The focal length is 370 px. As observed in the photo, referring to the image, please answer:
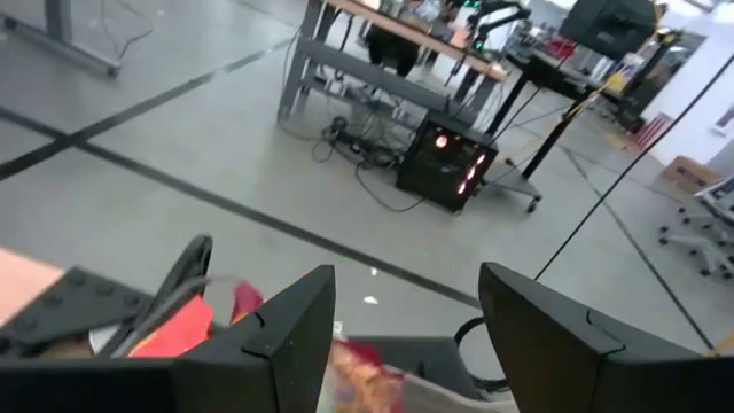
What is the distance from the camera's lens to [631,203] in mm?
3848

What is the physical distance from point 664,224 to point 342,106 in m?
3.441

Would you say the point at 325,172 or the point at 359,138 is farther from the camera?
the point at 359,138

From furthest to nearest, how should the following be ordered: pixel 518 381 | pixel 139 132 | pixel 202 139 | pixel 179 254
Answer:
pixel 202 139
pixel 139 132
pixel 179 254
pixel 518 381

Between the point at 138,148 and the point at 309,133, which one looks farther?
the point at 309,133

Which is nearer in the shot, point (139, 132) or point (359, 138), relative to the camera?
point (139, 132)

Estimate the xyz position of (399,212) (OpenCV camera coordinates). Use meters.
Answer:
(0.167, 0.013, 2.093)

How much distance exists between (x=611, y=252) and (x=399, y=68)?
2170 millimetres

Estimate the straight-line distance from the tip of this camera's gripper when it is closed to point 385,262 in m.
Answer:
1.631

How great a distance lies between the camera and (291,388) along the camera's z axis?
6.9cm

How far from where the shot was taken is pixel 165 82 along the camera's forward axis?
2213mm

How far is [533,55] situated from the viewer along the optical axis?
2285 millimetres

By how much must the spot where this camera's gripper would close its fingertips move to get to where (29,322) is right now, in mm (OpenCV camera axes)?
(-219, 50, 117)

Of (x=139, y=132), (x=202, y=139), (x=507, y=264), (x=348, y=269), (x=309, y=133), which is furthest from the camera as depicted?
(x=309, y=133)

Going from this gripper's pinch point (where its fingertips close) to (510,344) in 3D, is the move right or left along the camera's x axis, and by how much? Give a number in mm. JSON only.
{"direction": "right", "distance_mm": 23}

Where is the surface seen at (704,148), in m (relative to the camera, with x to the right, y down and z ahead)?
(4.397, -0.812, 4.827)

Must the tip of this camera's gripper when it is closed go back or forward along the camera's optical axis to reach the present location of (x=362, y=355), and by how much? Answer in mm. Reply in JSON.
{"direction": "forward", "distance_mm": 72}

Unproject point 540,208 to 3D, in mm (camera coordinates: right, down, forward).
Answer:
(1336, -17, 2897)

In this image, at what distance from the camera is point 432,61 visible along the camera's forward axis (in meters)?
3.082

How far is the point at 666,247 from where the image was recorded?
3.267 meters

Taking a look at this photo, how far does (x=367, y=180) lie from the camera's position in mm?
2229

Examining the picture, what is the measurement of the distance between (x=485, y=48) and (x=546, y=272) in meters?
1.410

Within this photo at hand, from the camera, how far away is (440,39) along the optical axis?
2.054m

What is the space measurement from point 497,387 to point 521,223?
144.9 centimetres

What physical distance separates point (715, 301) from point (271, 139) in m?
3.414

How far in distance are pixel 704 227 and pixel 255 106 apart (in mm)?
4283

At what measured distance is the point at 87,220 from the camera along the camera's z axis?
1.277 meters
